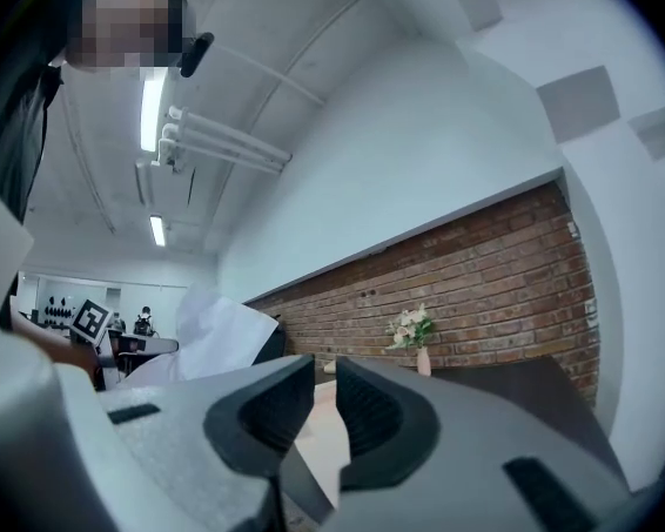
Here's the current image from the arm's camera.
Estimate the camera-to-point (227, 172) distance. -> 217 centimeters
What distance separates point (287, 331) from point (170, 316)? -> 362 centimeters
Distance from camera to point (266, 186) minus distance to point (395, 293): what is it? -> 125 centimeters
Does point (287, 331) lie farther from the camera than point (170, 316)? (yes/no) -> no
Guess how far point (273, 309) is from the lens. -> 198 centimeters
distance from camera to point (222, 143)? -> 145 centimeters
